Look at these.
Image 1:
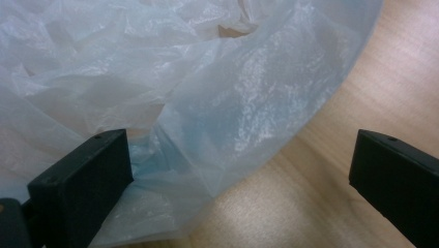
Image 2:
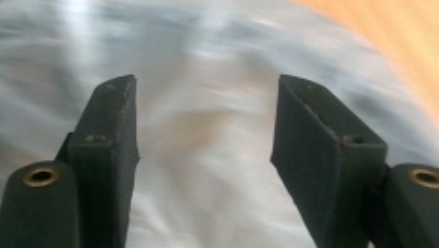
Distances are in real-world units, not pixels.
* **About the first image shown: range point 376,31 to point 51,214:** 0.18m
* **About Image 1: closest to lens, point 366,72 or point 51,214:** point 51,214
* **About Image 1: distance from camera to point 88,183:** 0.07m
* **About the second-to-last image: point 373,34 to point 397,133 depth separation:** 0.03m
